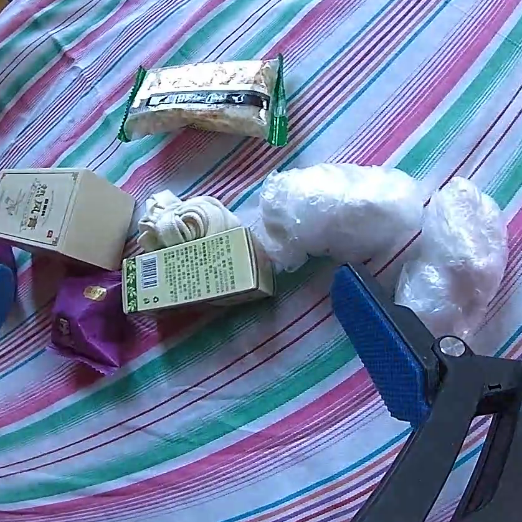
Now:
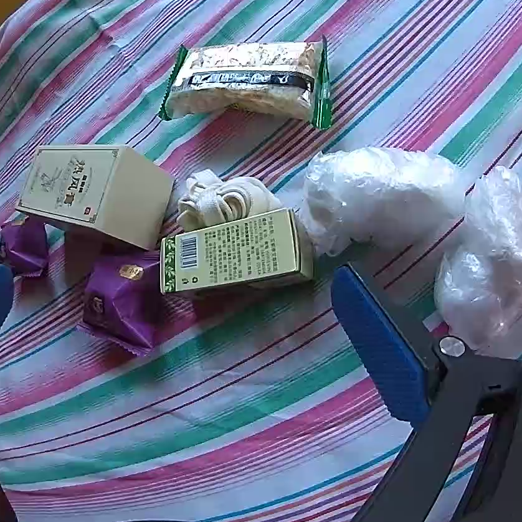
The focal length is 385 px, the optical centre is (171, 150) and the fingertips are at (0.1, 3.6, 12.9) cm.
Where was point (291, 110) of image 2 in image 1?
[247, 129]
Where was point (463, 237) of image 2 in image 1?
[421, 249]
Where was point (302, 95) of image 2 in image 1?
[258, 113]
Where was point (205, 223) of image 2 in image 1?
[164, 244]
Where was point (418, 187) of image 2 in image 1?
[373, 202]
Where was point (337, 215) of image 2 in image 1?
[292, 233]
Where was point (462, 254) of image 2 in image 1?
[421, 266]
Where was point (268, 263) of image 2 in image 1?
[226, 281]
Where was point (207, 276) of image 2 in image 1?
[167, 296]
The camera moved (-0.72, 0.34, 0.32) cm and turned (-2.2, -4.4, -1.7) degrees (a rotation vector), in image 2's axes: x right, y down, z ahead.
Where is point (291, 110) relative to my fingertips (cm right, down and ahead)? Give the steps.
Same point in image 1: (247, 129)
Lens distortion: too large to triangulate
Depth by eye ~ 20.0 cm
Right of the camera ~ 6.5 cm
Down from the camera ~ -2.2 cm
Offset = (right, down, depth) - fingertips = (6.5, -2.2, 20.0) - (0.1, 3.6, 12.9) = (6.4, -5.8, 7.1) cm
If I closed now, would that point be between the fingertips? no
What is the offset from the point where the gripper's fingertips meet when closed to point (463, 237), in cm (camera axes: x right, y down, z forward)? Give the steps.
Same point in image 1: (421, 249)
Lens distortion: too large to triangulate
Depth by eye ~ 11.4 cm
Right of the camera ~ 11.3 cm
Down from the camera ~ 3.3 cm
Offset = (right, down, depth) - fingertips = (11.3, 3.3, 11.4) - (0.1, 3.6, 12.9) = (11.2, -0.3, -1.5) cm
If I closed now, would that point be between the fingertips? no
